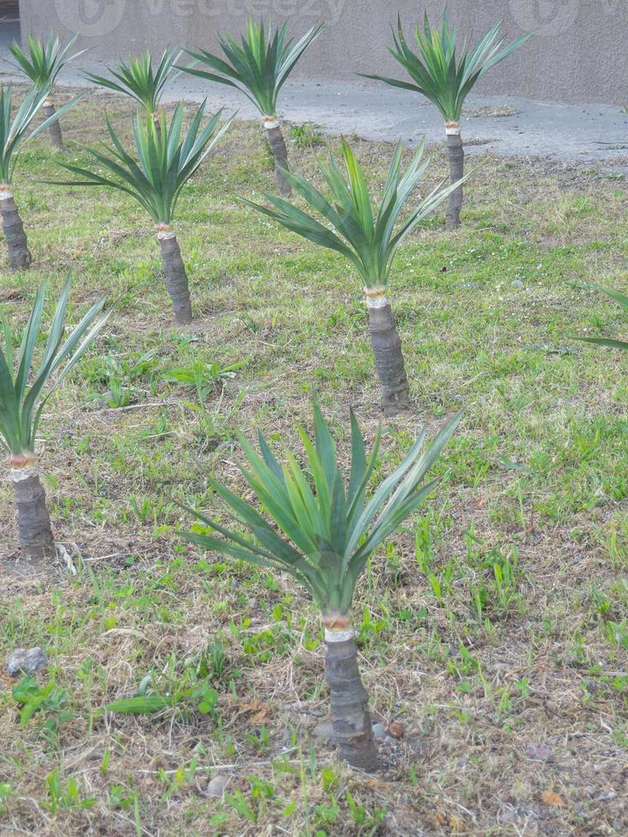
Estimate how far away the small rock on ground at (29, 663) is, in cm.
263.7
